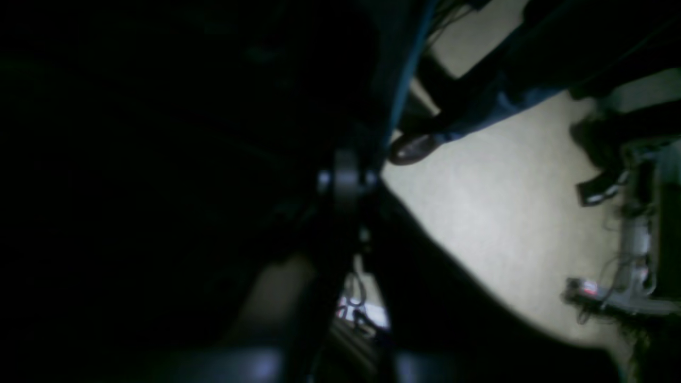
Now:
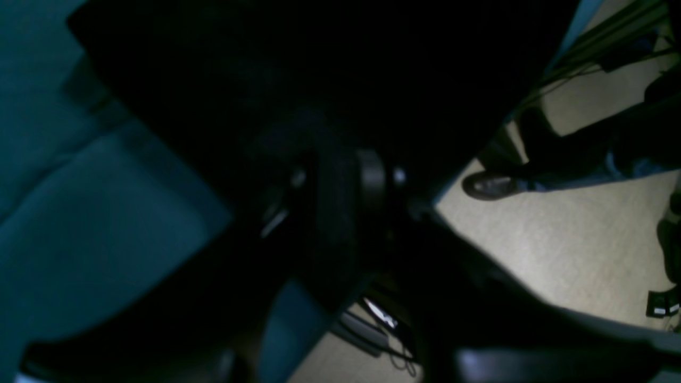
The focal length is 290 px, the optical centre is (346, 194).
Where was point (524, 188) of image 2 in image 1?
[442, 140]
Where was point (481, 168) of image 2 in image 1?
[399, 134]
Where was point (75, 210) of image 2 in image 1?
out of view
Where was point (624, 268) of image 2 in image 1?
[546, 174]
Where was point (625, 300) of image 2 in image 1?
[554, 202]
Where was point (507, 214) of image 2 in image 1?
[436, 167]
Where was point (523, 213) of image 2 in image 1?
[449, 161]
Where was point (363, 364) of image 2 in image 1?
hidden
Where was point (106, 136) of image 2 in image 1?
out of view
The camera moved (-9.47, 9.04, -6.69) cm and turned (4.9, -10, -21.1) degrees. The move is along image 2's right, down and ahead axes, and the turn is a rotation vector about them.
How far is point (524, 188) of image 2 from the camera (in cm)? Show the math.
Match in image 1: (442, 140)
Lens distortion: small
Without the rotation = (442, 140) rotated by (-4.9, 10, 21.1) degrees = (510, 212)
Shift in y = 212 - 188 = 24 px
Pixels from centre = 212 - 194 = 18 px
Depth = (focal length × move down - pixels from centre × move ahead) / shift = (290 × 9.04 - 18 × (-6.69)) / 24 = (2621.6 - (-120.42)) / 24 = 2742.02 / 24 = 114.3 cm
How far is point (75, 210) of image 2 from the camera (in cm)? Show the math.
Match in image 1: out of view, so can't triangulate
Depth ≈ 15.5 cm
